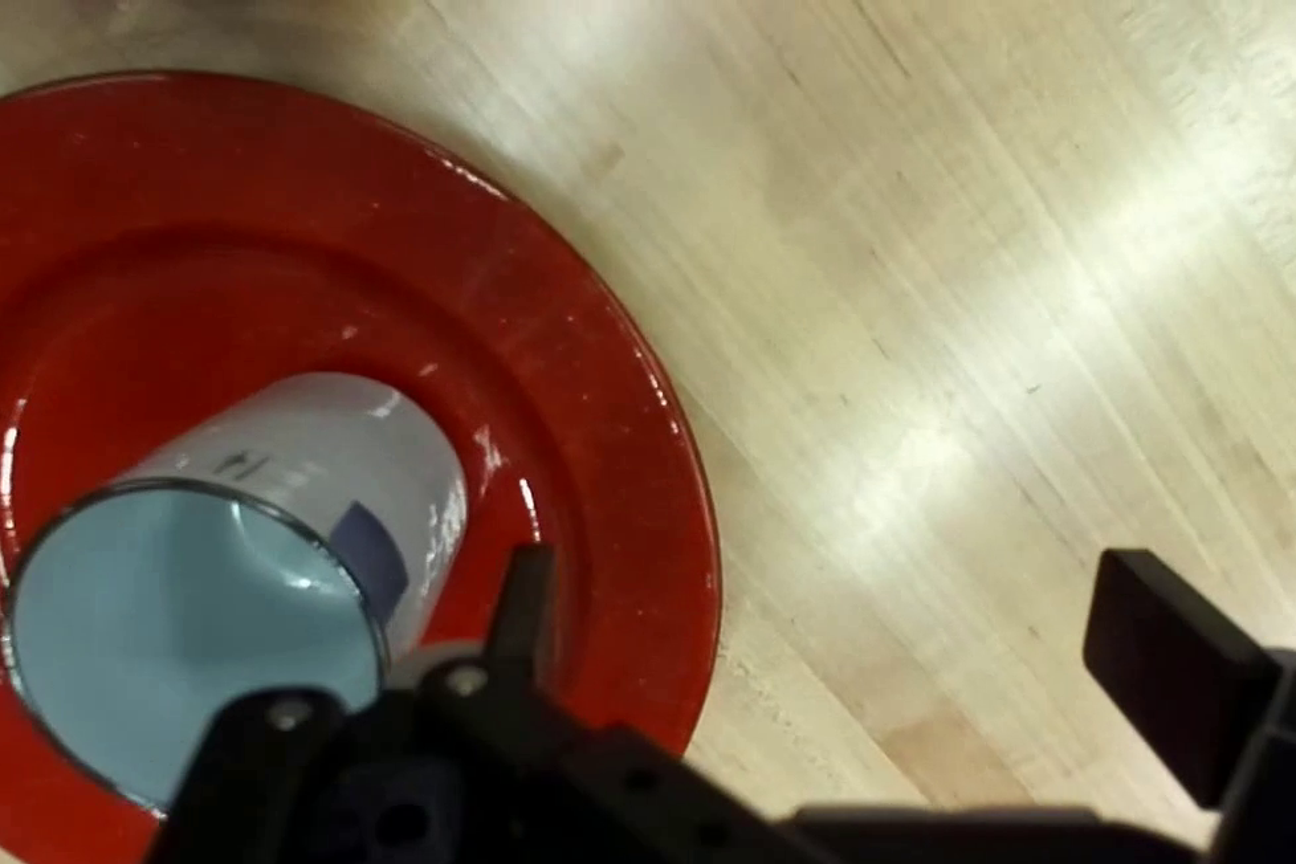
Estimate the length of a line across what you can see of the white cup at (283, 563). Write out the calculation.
Physical size ≈ 10.7 cm
Edge pixels: (28, 707), (460, 465)
Apparent size = sqrt((460 - 28)^2 + (707 - 465)^2) = 495 px
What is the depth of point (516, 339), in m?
0.243
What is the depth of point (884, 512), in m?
0.270
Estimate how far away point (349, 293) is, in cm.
25.1
